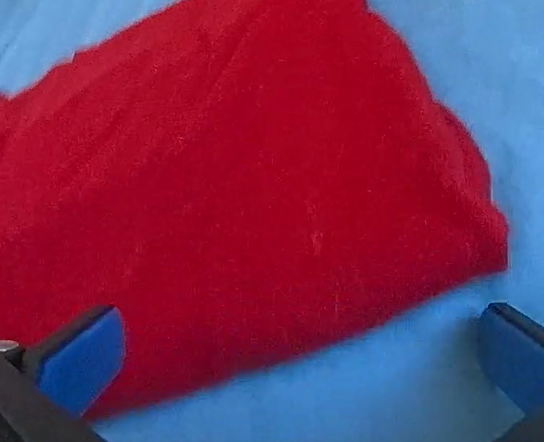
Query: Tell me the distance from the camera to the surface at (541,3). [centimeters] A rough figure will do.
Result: Around 18cm
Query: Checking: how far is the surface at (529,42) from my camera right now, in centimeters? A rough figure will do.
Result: Around 17cm
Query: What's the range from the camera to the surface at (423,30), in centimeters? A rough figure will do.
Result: Around 20cm
